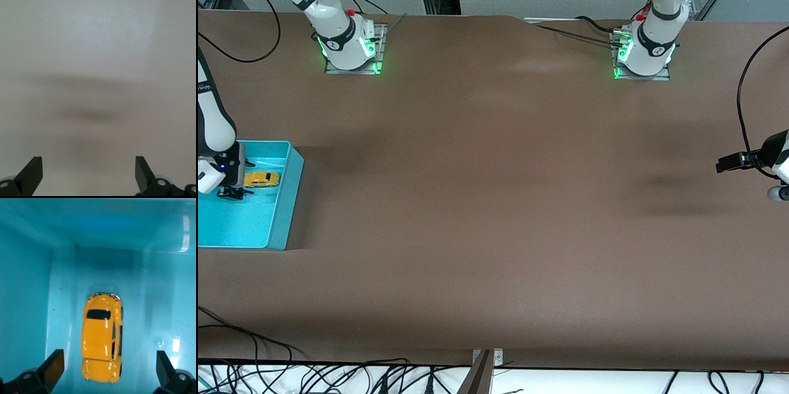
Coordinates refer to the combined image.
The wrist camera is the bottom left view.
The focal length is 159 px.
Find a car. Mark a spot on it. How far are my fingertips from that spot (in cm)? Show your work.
Where the fingertips would meet: pixel (111, 353), depth ≈ 16.4 cm
Car: pixel (102, 338), depth ≈ 16.2 cm
Ahead = object depth - fingertip depth = 16.2 - 16.4 = -0.2 cm
Right of the fingertips ≈ -0.9 cm
Down from the fingertips ≈ -1.6 cm
Distance = √(ahead² + right² + down²) = √((-0.2)² + (-0.9)² + (-1.6)²) = 1.8 cm
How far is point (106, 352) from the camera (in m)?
0.16
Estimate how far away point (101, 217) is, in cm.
12.9
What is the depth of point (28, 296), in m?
0.18
